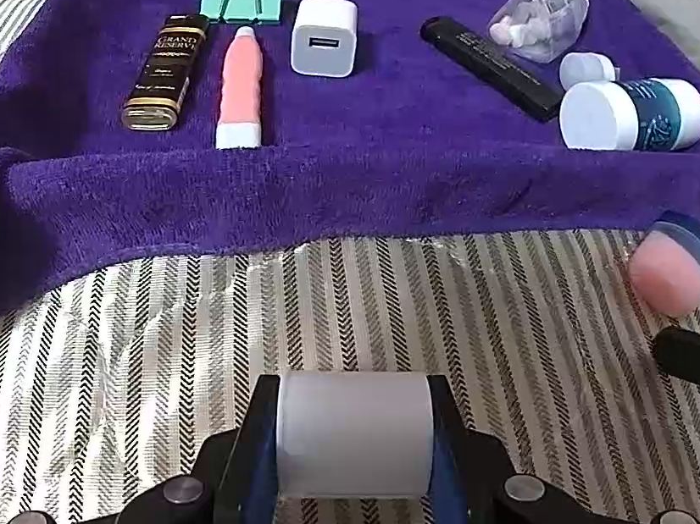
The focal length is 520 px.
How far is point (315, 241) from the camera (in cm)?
17.2
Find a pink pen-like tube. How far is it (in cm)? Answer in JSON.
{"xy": [242, 91], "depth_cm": 19.0}
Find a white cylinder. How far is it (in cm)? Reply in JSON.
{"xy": [355, 438], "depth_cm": 9.9}
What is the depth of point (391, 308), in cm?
16.2
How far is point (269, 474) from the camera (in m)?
0.092
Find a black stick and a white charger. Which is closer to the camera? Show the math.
Black stick: at (491, 65), depth ≈ 22.6 cm
White charger: at (325, 37), depth ≈ 20.5 cm
Depths: 20.5 < 22.6
Closer: white charger
